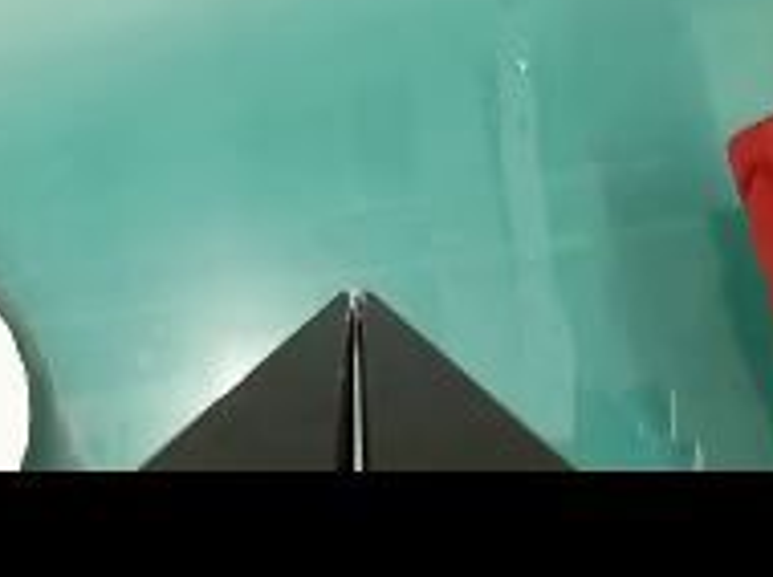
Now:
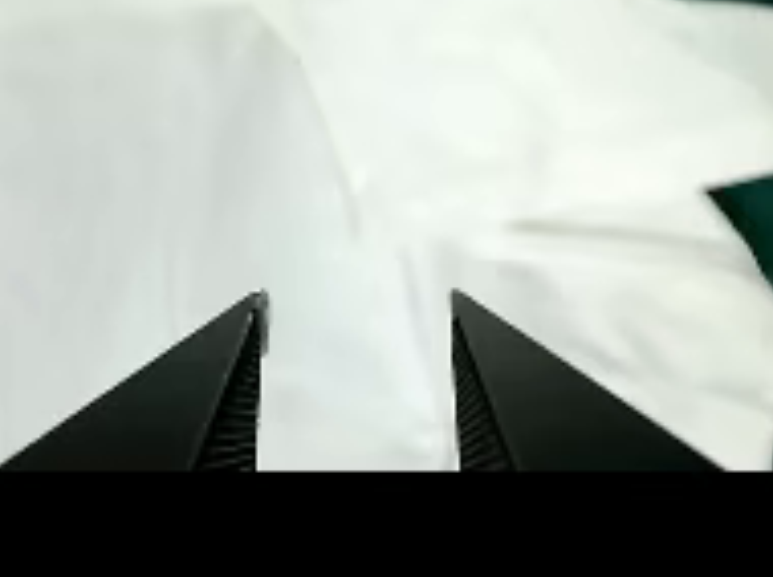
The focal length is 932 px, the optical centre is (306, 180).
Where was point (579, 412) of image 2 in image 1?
on the gripper
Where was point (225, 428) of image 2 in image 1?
on the gripper
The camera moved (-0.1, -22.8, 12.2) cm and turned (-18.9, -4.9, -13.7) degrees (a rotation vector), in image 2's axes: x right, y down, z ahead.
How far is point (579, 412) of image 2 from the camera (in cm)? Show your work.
In image 1: it moves with the camera, so can't triangulate
Depth ≈ 12.0 cm
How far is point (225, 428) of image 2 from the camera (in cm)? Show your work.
In image 1: it moves with the camera, so can't triangulate
Depth ≈ 13.2 cm
